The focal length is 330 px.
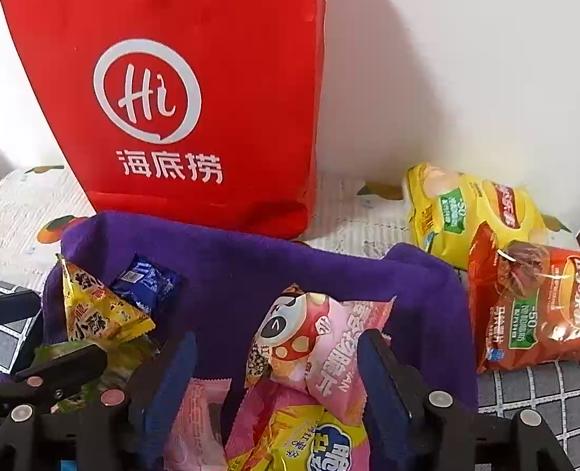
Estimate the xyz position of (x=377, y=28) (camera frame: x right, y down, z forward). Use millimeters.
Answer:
(81, -189, 247)

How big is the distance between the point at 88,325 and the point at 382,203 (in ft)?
0.99

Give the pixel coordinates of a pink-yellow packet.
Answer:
[313,452]

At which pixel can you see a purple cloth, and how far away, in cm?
(270,272), 25.9 cm

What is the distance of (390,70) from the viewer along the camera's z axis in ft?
0.91

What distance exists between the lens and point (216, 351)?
0.752 ft

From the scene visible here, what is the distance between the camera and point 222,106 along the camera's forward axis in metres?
0.19

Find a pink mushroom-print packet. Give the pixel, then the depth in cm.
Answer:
(313,341), 17.4 cm

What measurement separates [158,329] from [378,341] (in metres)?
0.20

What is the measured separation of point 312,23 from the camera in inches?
5.85

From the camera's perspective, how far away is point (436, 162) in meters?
0.34

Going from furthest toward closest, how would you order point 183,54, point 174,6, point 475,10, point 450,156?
point 450,156
point 475,10
point 183,54
point 174,6

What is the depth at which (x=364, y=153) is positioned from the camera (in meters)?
0.35

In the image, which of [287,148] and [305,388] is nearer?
[305,388]

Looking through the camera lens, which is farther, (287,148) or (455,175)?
(455,175)

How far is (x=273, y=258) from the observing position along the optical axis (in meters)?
0.26

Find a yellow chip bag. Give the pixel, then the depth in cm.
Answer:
[472,208], 26.6 cm

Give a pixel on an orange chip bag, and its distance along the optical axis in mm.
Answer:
(541, 309), 203 mm

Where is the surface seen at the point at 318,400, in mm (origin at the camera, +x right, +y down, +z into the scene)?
(16, 88, 159)

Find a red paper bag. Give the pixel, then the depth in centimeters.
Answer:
(191, 70), 17.2 centimeters

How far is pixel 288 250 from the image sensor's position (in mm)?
256

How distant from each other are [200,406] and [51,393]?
0.344ft

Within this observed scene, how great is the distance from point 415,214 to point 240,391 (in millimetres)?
220
